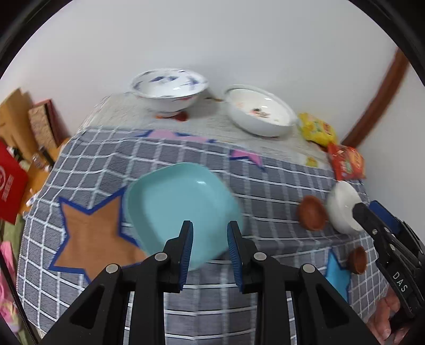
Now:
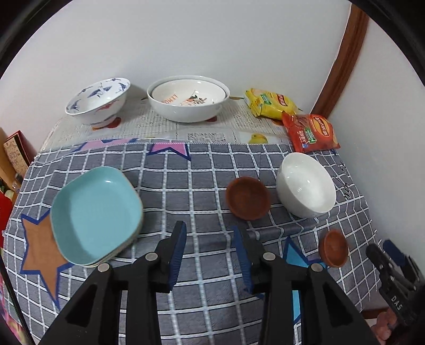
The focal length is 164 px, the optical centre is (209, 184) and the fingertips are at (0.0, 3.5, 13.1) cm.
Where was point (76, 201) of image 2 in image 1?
[153, 196]
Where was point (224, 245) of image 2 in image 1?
[294, 249]
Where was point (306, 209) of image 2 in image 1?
[349, 227]
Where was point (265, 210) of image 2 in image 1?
[322, 224]
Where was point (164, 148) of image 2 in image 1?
[242, 156]
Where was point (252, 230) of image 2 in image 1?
[313, 239]
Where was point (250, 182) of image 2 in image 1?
[315, 201]
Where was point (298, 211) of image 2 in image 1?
[342, 228]
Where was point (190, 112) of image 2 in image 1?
[263, 126]
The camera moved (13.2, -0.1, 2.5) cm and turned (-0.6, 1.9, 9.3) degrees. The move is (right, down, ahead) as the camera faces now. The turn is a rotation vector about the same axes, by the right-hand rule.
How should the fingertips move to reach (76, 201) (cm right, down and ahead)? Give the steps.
Match in image 1: (153, 196)
Lens distortion: too large to triangulate
Estimated depth ≈ 20.2 cm
Right of the camera ≈ -22.0 cm
Down from the camera ≈ 2.8 cm
From the fingertips = (right, down, depth) − fingertips = (-22.0, 2.8, 20.2) − (0.0, 3.5, 13.1) = (-22.0, -0.7, 7.1) cm
Between the fingers? no
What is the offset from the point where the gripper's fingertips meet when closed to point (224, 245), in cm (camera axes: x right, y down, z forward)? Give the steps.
Match in image 1: (294, 249)
Lens distortion: too large to triangulate
Estimated depth ≈ 21.3 cm
Right of the camera ≈ 2.0 cm
Down from the camera ≈ 8.3 cm
From the fingertips = (right, down, depth) − fingertips = (2.0, 8.3, 21.3) − (0.0, 3.5, 13.1) = (2.0, 4.8, 8.2) cm
Between the fingers? no
